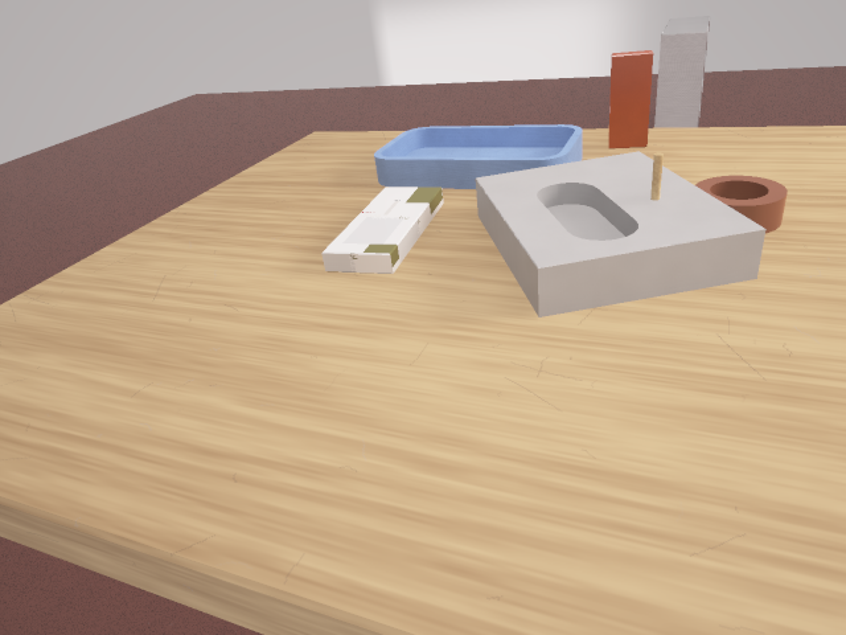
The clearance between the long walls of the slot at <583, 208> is 38 mm.
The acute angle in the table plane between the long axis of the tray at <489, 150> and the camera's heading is 63 deg.
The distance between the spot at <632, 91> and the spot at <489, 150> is 125 mm.
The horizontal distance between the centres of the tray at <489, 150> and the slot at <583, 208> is 185 mm.
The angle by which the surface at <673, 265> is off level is 90 deg.
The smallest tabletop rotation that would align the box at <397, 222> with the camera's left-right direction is 73 deg.
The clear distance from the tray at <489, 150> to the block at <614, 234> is 28 mm.
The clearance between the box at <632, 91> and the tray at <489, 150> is 27 mm.
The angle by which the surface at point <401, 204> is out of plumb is 90 deg.
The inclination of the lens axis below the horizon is 31 deg.
